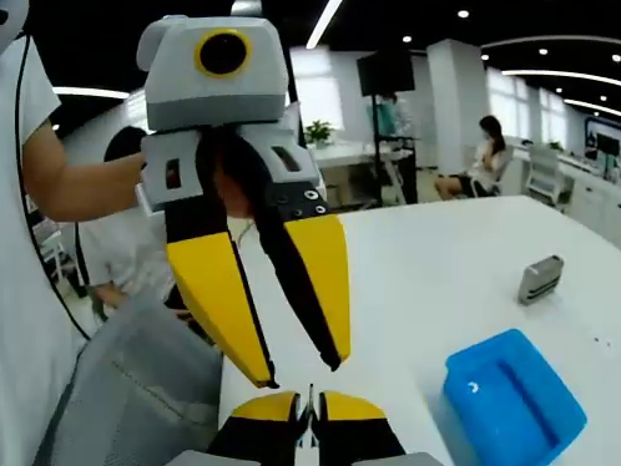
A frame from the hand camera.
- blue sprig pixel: Not in view.
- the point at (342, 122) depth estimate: 4445 mm.
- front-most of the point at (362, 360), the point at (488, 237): The point at (362, 360).
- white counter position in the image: (428, 282)
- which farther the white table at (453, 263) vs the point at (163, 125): The white table at (453, 263).
